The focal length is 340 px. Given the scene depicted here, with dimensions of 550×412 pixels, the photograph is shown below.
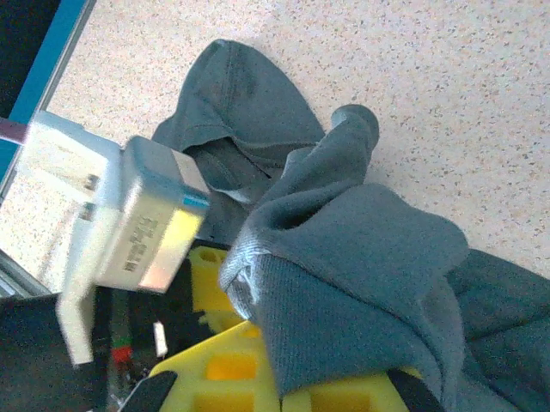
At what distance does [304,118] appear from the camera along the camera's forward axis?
33.7cm

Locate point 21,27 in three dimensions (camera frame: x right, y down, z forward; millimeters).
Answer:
(-413, -294, 540)

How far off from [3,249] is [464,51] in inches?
25.11

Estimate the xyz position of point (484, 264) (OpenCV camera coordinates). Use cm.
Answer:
(16.2, 4.3, 26.0)

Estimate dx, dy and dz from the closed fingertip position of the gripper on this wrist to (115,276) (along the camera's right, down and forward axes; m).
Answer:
(-0.054, -0.013, 0.016)

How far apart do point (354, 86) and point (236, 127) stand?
0.412ft

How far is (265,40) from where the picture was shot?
1.259 feet

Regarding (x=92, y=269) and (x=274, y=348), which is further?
(x=92, y=269)

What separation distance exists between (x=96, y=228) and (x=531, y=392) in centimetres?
28.4

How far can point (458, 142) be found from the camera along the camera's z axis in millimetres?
287

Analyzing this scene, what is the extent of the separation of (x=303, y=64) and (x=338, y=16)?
0.062 meters

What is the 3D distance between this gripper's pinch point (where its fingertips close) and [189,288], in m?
0.079

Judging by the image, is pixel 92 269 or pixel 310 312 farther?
pixel 92 269

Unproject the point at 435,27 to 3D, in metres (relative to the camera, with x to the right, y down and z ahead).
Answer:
(0.150, -0.172, 0.313)

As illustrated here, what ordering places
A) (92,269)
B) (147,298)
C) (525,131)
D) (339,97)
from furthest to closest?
(339,97) > (525,131) > (147,298) > (92,269)

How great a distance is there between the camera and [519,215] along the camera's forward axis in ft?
0.856

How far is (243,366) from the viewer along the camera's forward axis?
7.1 centimetres

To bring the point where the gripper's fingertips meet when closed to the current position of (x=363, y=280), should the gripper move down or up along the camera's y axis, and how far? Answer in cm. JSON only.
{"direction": "up", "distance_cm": 1.8}

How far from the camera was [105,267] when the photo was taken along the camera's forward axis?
0.344ft

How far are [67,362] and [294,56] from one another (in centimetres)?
34.3

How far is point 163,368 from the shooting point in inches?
2.53

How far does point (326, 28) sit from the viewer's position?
357 mm

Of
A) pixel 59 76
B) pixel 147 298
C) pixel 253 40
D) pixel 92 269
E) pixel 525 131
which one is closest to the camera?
pixel 92 269

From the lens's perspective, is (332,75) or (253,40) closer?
(332,75)

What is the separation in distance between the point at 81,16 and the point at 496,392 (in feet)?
2.324

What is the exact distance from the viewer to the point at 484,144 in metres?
0.280

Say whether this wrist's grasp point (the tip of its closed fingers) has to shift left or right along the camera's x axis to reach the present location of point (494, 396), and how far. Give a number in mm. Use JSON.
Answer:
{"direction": "right", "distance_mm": 151}
